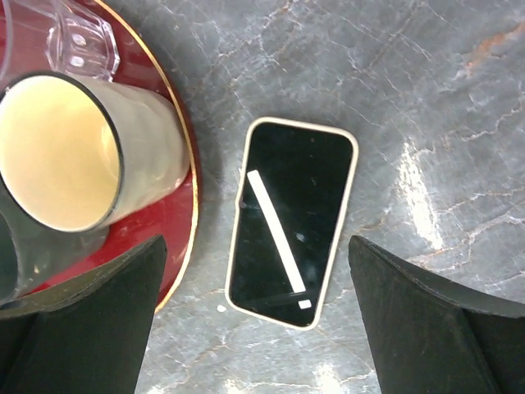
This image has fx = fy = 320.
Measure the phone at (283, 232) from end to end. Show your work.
Actual size ≈ 15.1 cm
Edges: (265, 318), (307, 123)
Apparent size = sqrt((307 - 265)^2 + (318 - 123)^2) = 199 px
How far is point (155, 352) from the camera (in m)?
0.307
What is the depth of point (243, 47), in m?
0.219
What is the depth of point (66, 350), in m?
0.073
